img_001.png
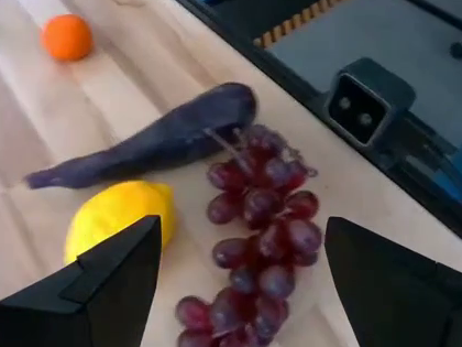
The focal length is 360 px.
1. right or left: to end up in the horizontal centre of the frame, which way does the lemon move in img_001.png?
Right
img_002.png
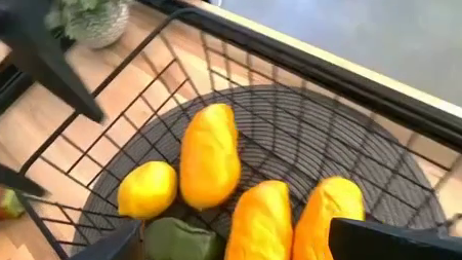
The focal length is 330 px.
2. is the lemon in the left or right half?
Left
